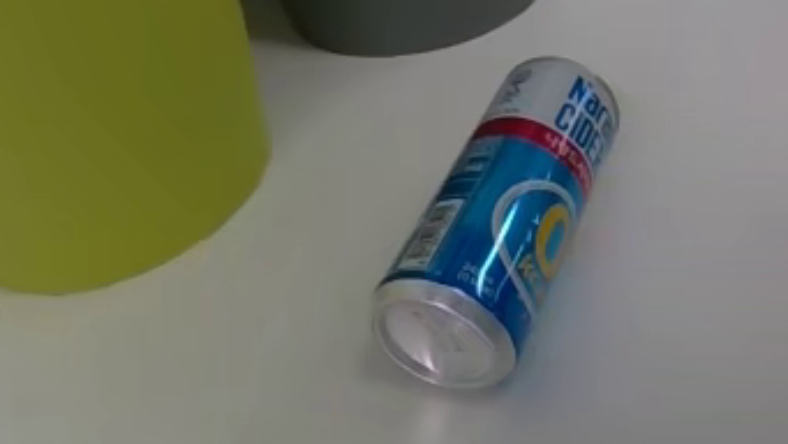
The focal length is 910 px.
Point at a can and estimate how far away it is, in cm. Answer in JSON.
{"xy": [474, 278], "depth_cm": 29.0}
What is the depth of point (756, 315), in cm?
31.6
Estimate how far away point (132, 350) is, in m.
0.361
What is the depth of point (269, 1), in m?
0.561
